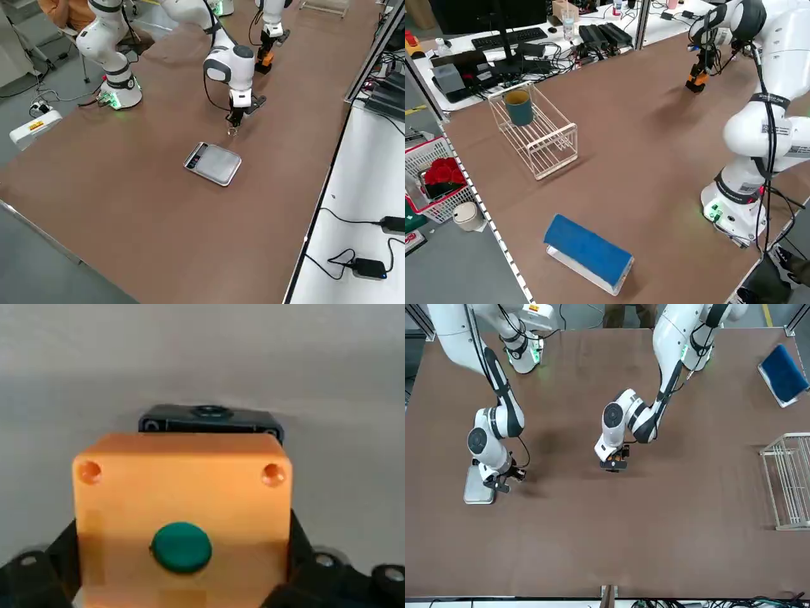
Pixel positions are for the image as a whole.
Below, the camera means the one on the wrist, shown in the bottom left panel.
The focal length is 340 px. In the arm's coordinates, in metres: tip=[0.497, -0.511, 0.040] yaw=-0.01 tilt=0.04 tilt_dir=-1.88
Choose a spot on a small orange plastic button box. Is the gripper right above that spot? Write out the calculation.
Small orange plastic button box: at (182, 520)
Where the gripper would land: (190, 515)
Offset right in the picture ≈ 0.001 m
Offset up in the picture ≈ 0.019 m
Picture right, in the arm's axes = (cos(yaw), sin(yaw)) = (cos(-0.01), sin(-0.01)) = (1.000, -0.010)
Picture up, in the arm's axes = (-sin(yaw), cos(yaw)) = (0.010, 1.000)
Move = offset right · picture right + offset up · picture up = 0.001 · (1.000, -0.010) + 0.019 · (0.010, 1.000) = (0.001, 0.019) m
New position = tip + move = (0.497, -0.511) + (0.001, 0.019) = (0.498, -0.492) m
Distance to move = √(0.001² + 0.019²) = 0.019 m
Lined up (within 0.02 m)? 0.019 < 0.02, so yes
